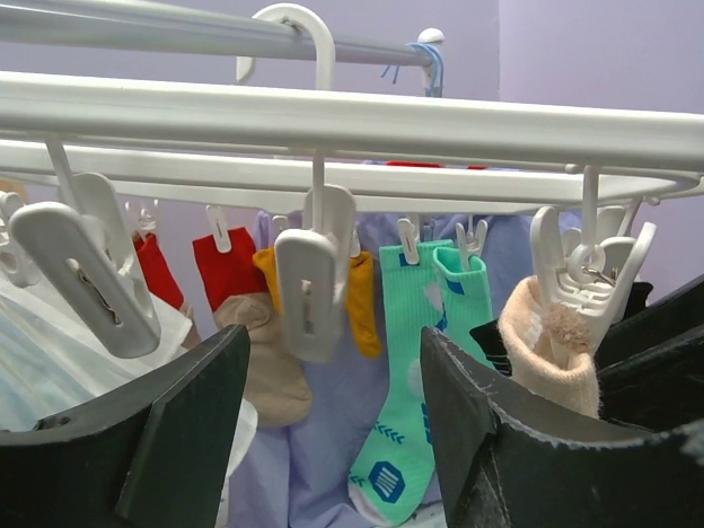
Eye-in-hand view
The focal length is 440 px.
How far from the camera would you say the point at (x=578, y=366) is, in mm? That's 111 mm.
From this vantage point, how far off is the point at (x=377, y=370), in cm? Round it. That's 55 cm.
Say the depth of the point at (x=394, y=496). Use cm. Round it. 55 cm from the camera.
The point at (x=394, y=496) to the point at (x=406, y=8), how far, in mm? Best guess: 690 mm.
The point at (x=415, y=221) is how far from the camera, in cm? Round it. Roughly 49 cm.
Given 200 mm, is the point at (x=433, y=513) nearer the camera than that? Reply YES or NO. NO.
